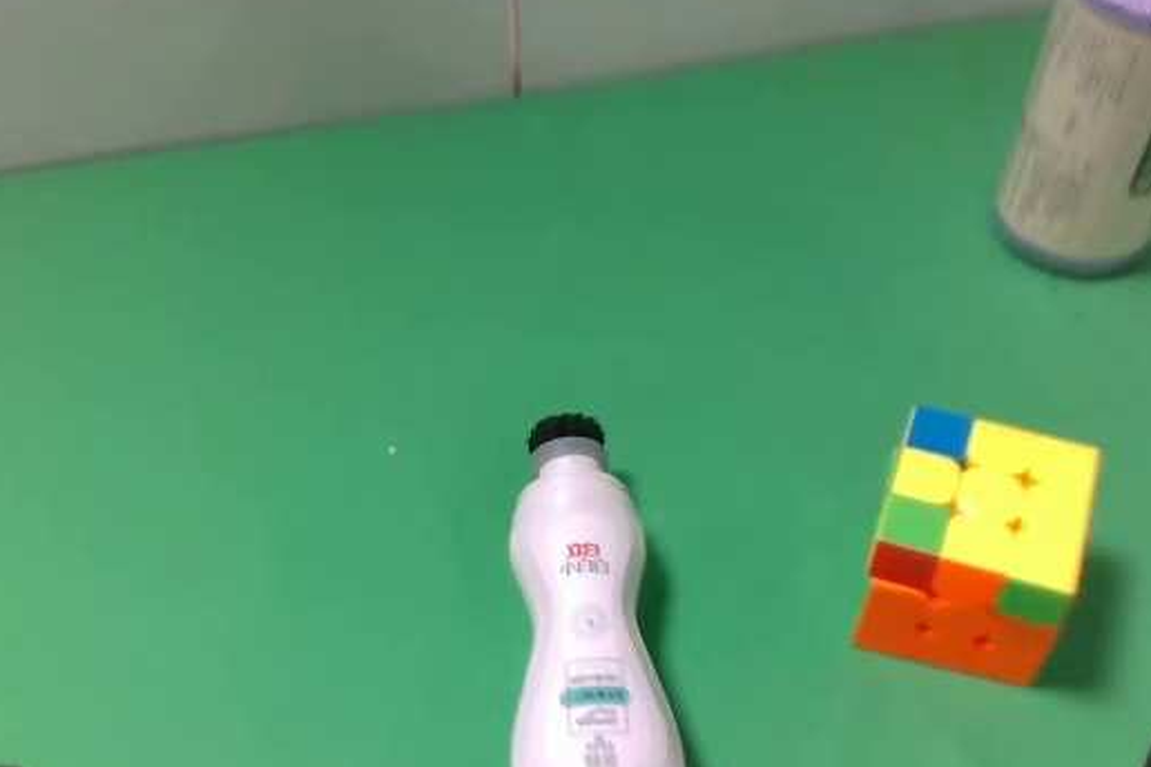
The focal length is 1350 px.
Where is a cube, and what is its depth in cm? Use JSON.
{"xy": [980, 542], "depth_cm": 31.4}
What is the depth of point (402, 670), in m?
0.367
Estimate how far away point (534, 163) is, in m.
0.513
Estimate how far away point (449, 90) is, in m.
0.544
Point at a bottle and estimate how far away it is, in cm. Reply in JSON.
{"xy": [587, 654], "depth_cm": 33.0}
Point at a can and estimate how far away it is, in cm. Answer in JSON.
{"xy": [1114, 119], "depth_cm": 40.9}
